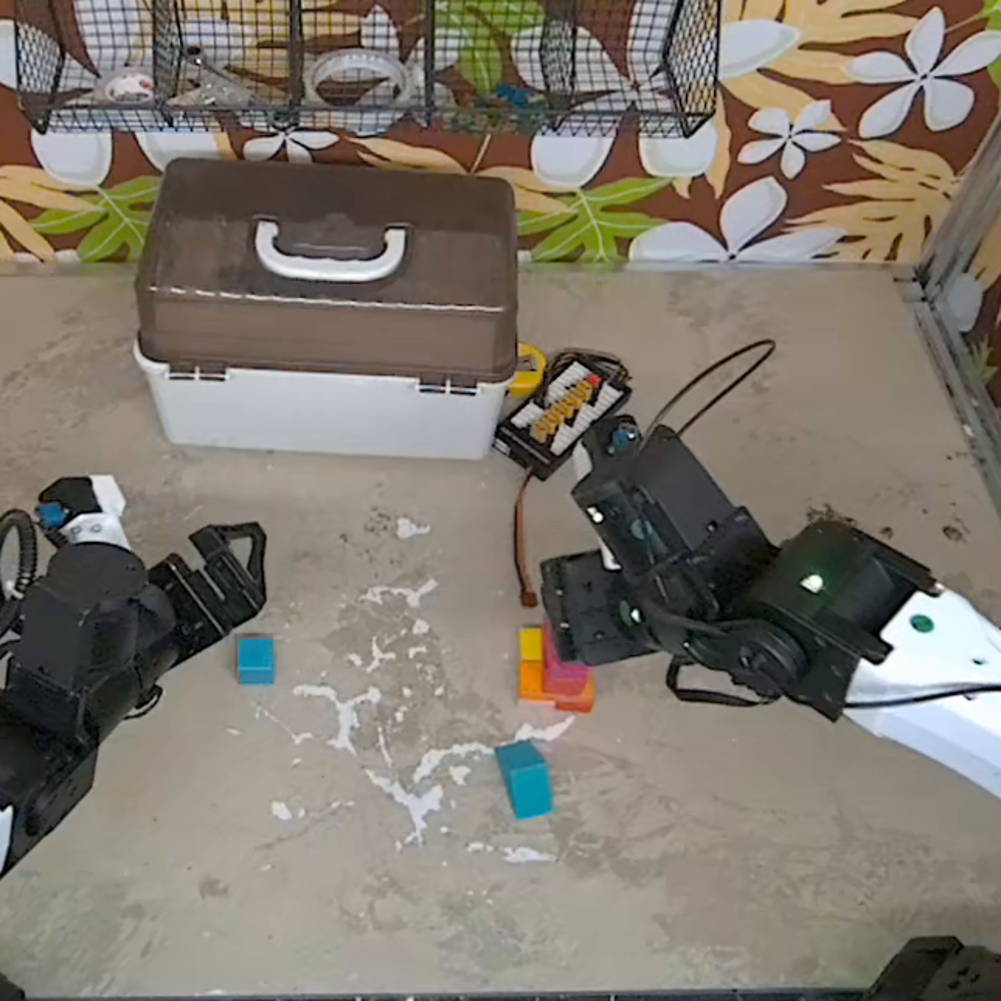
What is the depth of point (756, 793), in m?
0.878
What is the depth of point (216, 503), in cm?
104.8
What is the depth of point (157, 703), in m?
0.740
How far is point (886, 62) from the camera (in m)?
1.064
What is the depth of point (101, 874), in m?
0.844
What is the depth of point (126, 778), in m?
0.890
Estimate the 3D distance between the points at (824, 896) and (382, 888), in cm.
32.5
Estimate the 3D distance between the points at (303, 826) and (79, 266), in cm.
66.9
